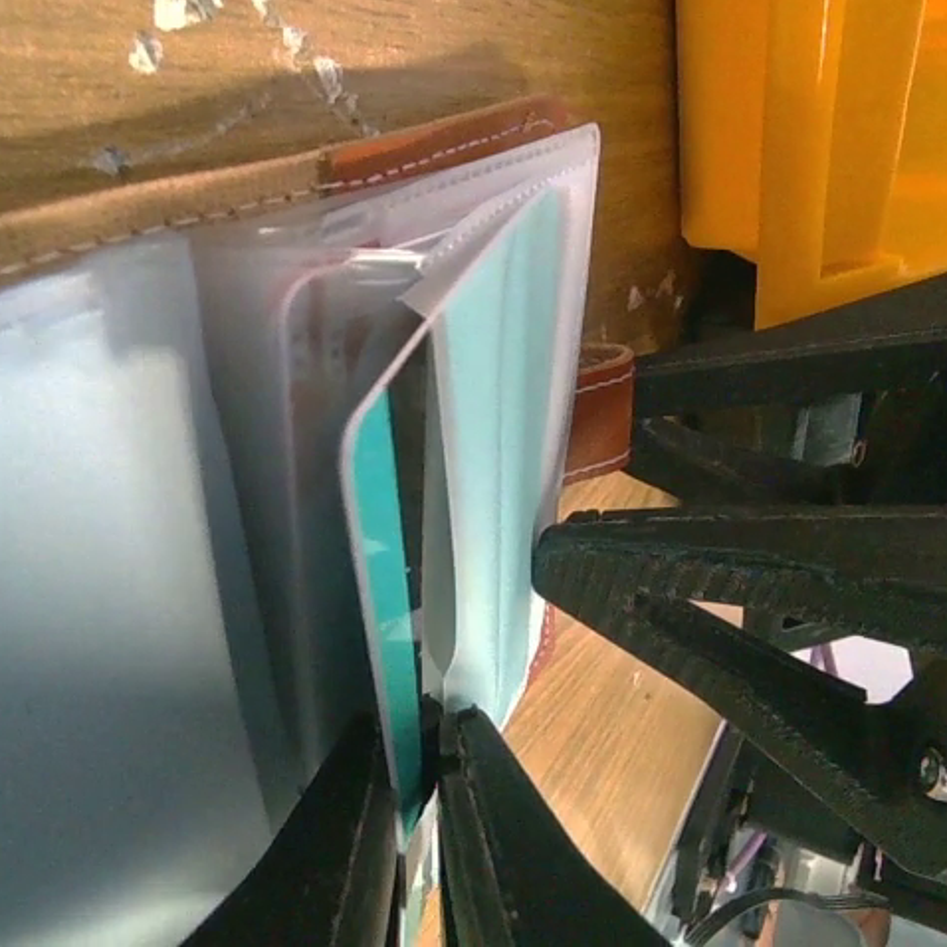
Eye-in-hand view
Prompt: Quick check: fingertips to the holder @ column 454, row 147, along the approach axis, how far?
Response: The along-axis distance from the fingertips to the holder @ column 454, row 147 works out to 3.3 cm.

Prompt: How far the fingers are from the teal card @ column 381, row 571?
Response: Straight-line range from the fingertips to the teal card @ column 381, row 571: 3.5 cm.

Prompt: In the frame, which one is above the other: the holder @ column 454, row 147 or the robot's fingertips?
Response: The holder @ column 454, row 147 appears above the robot's fingertips in the frame.

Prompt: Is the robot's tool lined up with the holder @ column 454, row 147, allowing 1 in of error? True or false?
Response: False.

